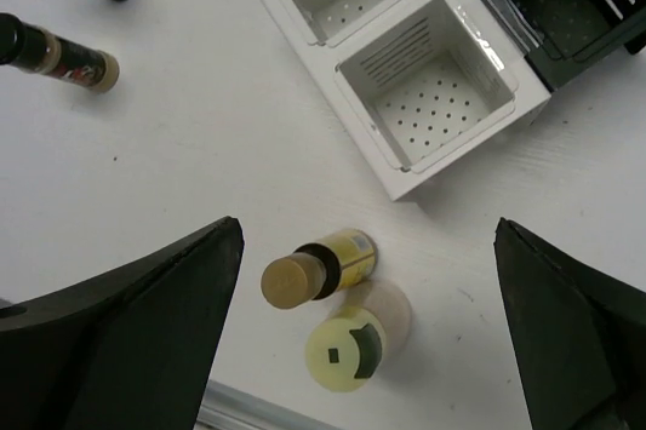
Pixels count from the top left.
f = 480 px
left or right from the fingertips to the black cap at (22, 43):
left
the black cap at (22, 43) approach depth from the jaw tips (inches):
8.8
